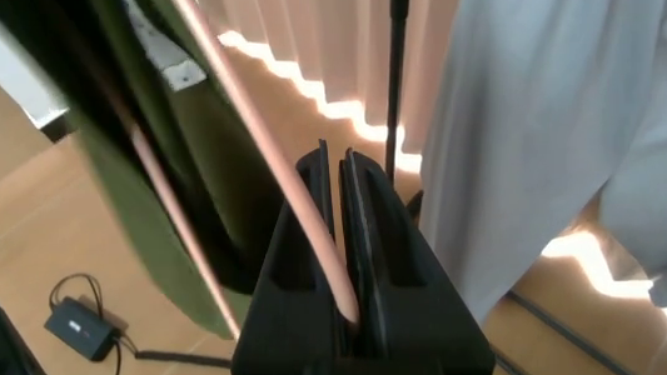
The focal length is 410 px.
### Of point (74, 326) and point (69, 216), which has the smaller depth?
Point (74, 326)

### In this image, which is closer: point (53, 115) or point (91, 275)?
Point (91, 275)

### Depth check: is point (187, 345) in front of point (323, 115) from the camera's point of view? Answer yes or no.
Yes

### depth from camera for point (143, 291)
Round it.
~1.2 m

